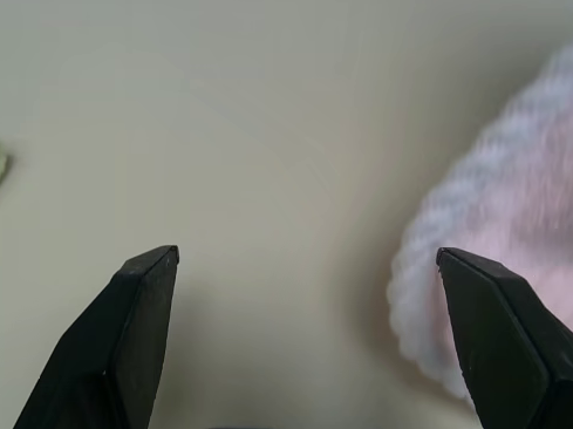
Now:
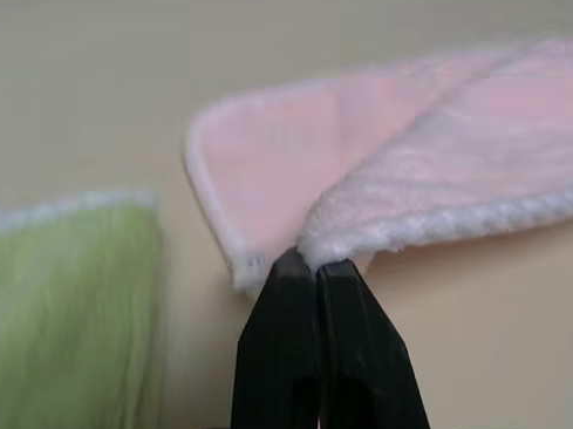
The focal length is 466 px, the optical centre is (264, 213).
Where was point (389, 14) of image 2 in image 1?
[389, 0]
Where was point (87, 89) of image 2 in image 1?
[18, 7]
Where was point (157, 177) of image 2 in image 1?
[30, 102]
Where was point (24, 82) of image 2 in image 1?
out of view
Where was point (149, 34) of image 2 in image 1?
out of view
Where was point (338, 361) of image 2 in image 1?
on the gripper
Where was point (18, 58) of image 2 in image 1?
out of view
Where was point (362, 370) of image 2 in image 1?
on the gripper
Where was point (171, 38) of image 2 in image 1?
out of view
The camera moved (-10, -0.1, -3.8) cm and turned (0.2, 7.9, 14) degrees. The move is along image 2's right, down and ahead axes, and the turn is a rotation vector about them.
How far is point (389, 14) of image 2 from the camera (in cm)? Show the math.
In image 1: (389, 0)
Lens distortion: small
With the camera's turn undone = (389, 0) rotated by (-0.2, -7.9, -14) degrees = (269, -10)
Disparity in x = 269 - 389 = -120 px
Pixels from centre = 269 - 264 = 5 px
Depth = (focal length × move right - pixels from centre × move ahead) / disparity = (466 × (-10) - 5 × (-3.8)) / (-120) = (-4660 - (-19)) / (-120) = -4641 / (-120) = 38.7 cm
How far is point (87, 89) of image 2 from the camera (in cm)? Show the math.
In image 1: (18, 7)
Lens distortion: small
With the camera's turn undone = (18, 7) rotated by (-0.2, -7.9, -14) degrees = (-119, 69)
Disparity in x = -119 - 87 = -206 px
Pixels from centre = -119 - 264 = -383 px
Depth = (focal length × move right - pixels from centre × move ahead) / disparity = (466 × (-10) - (-383) × (-3.8)) / (-206) = (-4660 - 1455.4) / (-206) = -6115.4 / (-206) = 29.7 cm
